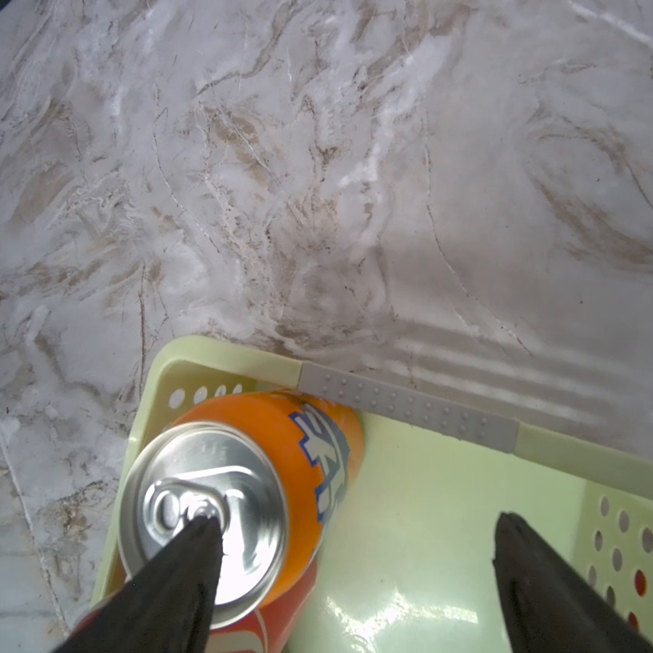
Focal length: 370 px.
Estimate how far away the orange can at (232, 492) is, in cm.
11.6
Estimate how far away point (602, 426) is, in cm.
19.2
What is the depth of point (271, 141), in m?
0.25
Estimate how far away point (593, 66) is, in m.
0.21
